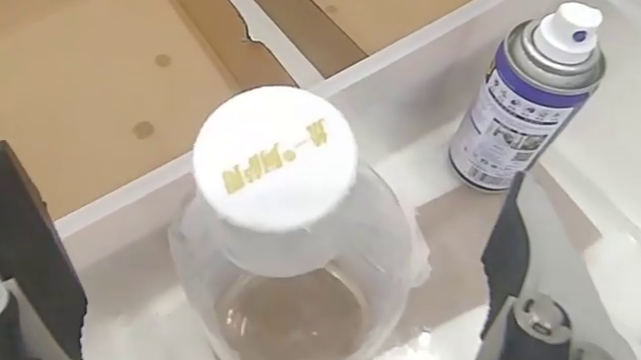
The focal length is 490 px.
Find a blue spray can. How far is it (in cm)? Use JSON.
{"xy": [531, 94], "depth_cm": 20.2}
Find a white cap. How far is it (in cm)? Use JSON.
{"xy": [275, 170], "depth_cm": 8.1}
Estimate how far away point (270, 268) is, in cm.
9.1
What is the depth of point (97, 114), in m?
0.318
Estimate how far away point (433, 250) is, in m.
0.261
